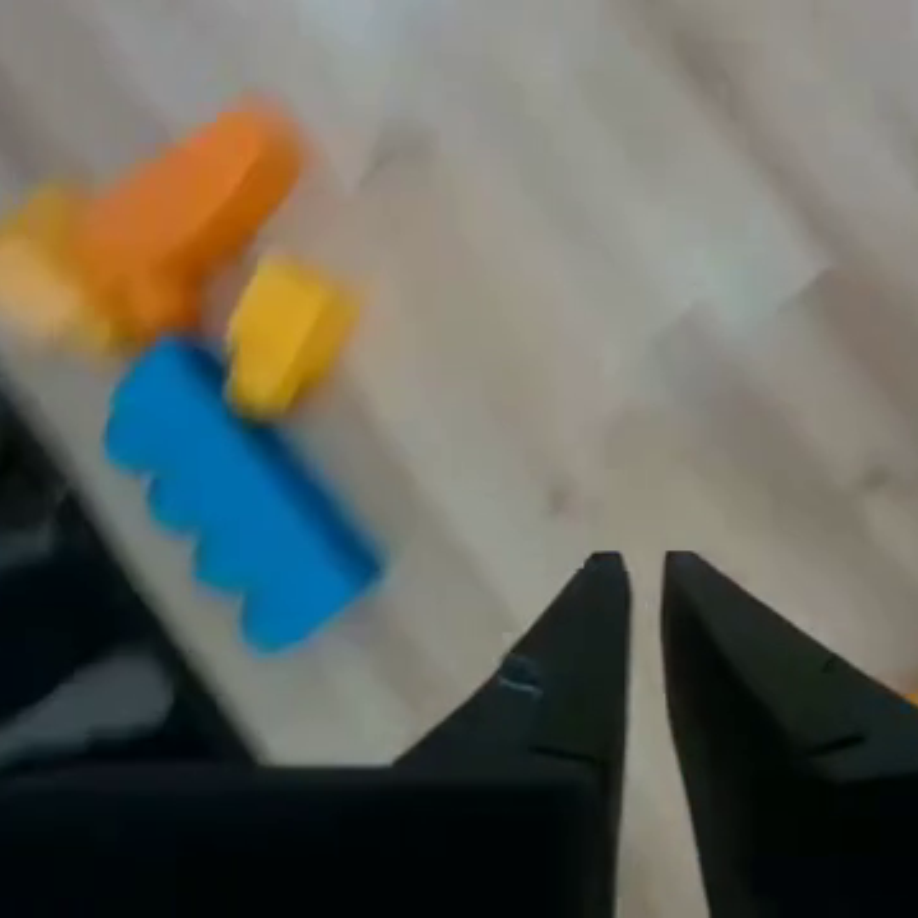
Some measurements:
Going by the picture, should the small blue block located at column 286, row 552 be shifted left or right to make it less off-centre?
right
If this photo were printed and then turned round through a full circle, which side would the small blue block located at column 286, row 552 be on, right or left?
left
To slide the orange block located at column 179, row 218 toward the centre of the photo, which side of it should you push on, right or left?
left
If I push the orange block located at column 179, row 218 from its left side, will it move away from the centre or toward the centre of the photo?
toward the centre
